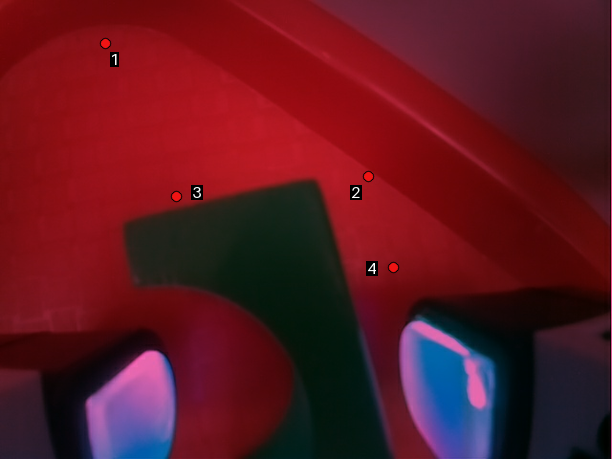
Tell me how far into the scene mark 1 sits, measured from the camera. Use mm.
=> Depth: 93 millimeters.
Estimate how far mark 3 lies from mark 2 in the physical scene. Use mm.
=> I get 56 millimeters.
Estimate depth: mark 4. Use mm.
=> Somewhere near 90 millimeters.
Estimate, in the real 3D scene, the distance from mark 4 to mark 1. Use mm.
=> ~112 millimeters
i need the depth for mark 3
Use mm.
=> Mark 3 sits about 90 millimeters away.
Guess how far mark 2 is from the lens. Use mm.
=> Around 92 millimeters.
